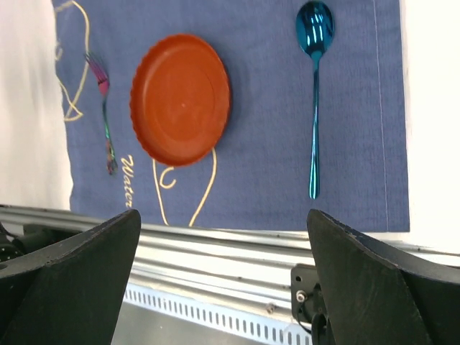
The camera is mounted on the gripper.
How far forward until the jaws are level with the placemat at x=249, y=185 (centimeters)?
14.1 cm more.
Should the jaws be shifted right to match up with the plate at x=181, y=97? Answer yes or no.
no
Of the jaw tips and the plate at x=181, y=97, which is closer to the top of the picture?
The plate at x=181, y=97 is closer to the top edge than the jaw tips.
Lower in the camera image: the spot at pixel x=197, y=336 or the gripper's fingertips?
In the camera image, the spot at pixel x=197, y=336 appears lower than the gripper's fingertips.
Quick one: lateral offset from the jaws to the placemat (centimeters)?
Close to 2.9 cm right.
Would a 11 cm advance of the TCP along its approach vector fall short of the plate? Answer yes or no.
yes
